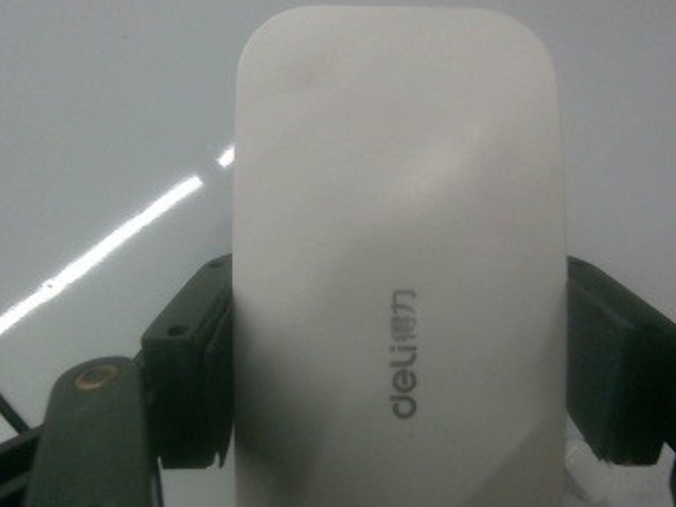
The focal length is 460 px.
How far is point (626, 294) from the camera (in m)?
0.078
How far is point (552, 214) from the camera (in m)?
0.086
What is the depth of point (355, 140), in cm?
8.4
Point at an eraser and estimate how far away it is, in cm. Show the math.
Location: (398, 263)
Opposite edges: (233, 256), (565, 256)
Span in pixels = 565 - 233 = 332 px
Real span ≈ 6.2 cm
Distance = focal length * real span / span in pixels = 460 * 6.2 / 332 = 8.6 cm
